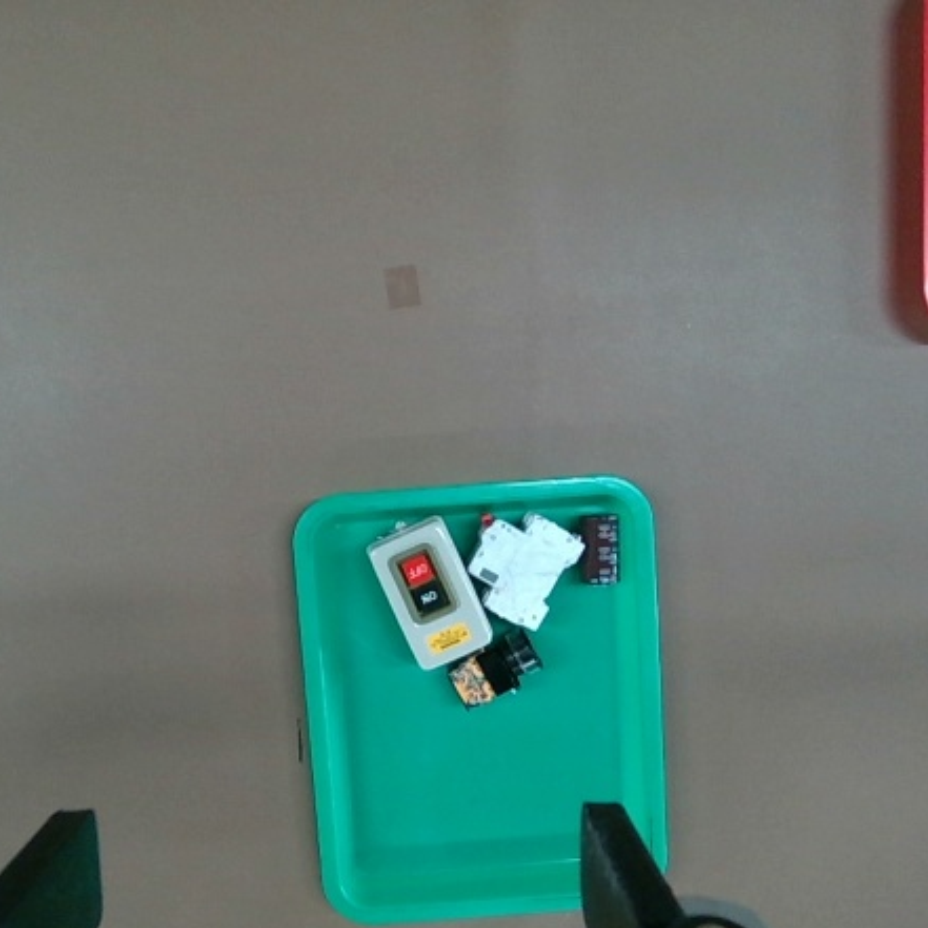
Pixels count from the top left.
Prompt: Hey, how wide's the green tray seen at (447, 804)? I need it in inches.
Response: 10.5 inches

